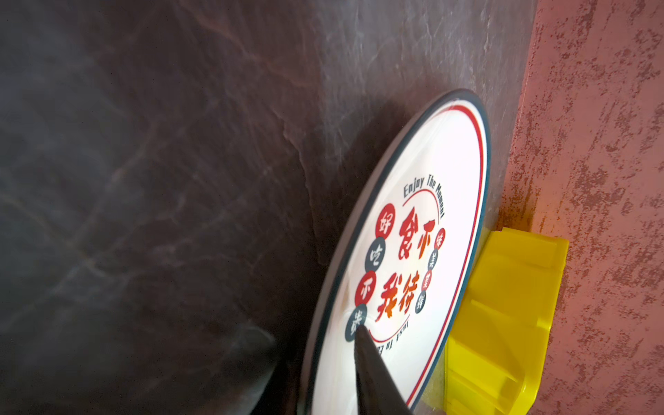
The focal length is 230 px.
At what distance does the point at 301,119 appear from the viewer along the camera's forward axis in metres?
0.075

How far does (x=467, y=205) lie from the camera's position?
0.593 ft

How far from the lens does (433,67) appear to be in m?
0.133

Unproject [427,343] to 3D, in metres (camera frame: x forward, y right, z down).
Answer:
(0.193, 0.081, 0.106)

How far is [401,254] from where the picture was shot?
0.133 metres

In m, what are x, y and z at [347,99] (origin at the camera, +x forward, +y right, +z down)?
(0.088, 0.007, -0.037)

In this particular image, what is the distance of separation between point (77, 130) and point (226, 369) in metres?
0.072

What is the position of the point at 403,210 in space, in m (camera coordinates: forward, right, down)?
(0.118, 0.037, 0.002)

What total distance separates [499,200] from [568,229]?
127 mm

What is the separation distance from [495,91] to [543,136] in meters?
0.226

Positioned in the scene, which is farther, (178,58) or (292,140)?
(292,140)

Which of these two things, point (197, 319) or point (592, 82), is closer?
point (197, 319)

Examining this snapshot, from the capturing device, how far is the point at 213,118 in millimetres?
57

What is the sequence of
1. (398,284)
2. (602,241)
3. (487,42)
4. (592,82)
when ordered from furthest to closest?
1. (602,241)
2. (592,82)
3. (487,42)
4. (398,284)

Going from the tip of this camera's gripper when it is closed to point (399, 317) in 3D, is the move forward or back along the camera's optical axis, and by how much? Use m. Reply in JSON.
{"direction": "forward", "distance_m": 0.058}

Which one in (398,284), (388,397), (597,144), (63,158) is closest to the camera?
(63,158)

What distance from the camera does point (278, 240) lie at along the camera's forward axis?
0.259 ft

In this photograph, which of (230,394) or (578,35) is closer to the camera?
(230,394)

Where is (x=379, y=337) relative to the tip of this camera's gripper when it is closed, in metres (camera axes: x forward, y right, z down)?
(0.040, 0.029, 0.021)

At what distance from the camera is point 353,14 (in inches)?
3.17

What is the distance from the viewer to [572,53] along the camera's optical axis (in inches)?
12.36

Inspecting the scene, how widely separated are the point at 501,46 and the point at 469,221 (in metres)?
0.161

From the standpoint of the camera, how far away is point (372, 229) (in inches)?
3.91

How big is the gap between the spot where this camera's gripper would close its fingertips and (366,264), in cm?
3.2

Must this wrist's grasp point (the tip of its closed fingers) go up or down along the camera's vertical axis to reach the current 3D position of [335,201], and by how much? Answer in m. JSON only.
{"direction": "up", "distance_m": 0.052}

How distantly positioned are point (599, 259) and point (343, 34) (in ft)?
1.888

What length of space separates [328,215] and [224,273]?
0.141 ft
